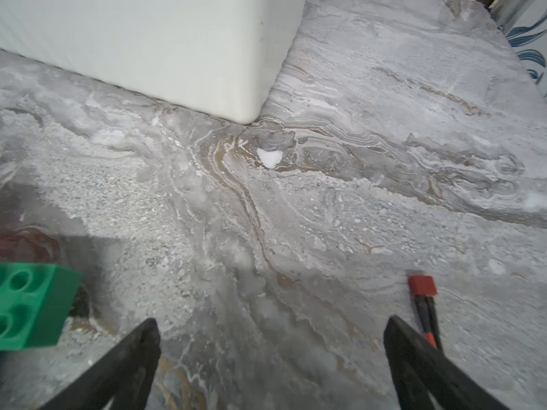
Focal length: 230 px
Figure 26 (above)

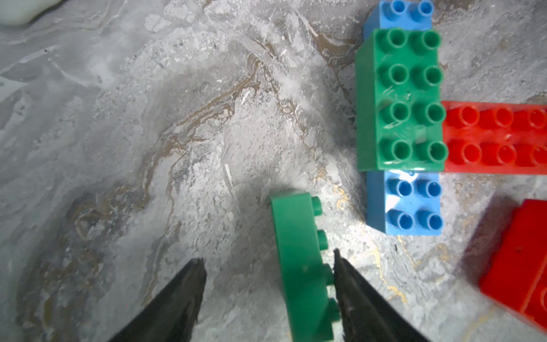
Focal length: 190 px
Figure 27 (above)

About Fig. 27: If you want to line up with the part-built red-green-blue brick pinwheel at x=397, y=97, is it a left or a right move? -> right
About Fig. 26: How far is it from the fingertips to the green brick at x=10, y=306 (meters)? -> ~0.12 metres
